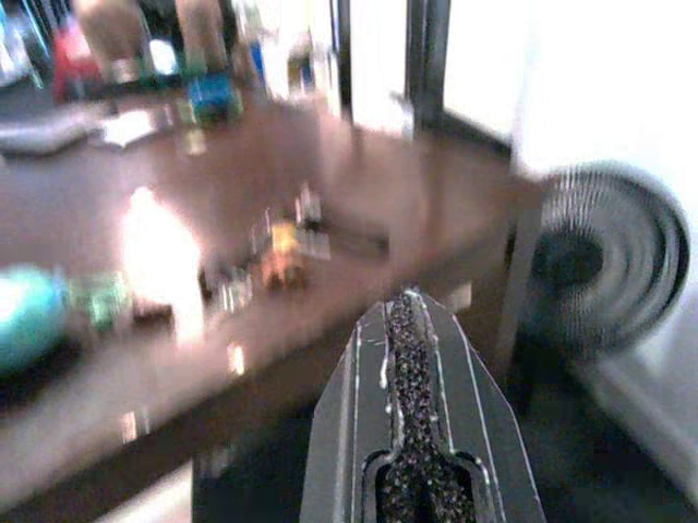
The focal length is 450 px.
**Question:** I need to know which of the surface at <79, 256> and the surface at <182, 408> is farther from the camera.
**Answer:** surface at <79, 256>

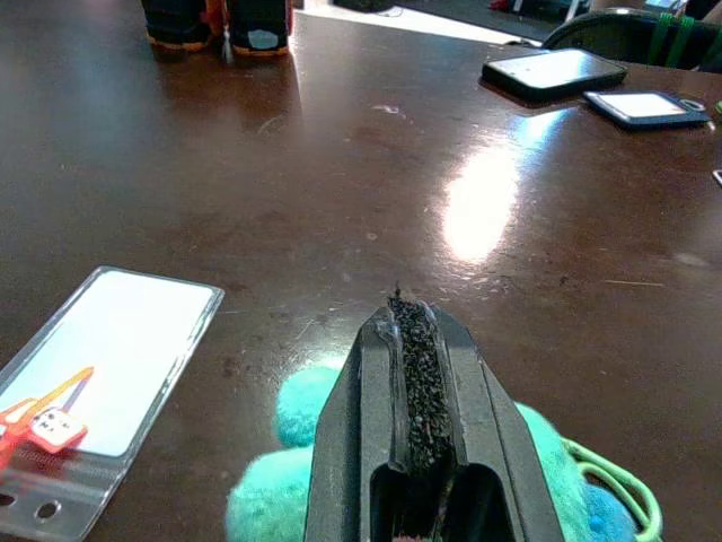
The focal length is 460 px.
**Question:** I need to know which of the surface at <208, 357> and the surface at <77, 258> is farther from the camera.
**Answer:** surface at <77, 258>

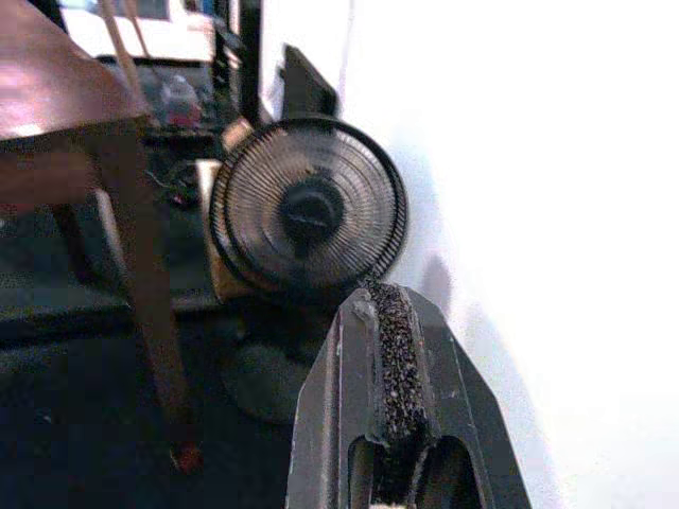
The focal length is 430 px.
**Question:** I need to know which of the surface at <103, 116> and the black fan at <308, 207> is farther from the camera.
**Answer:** black fan at <308, 207>

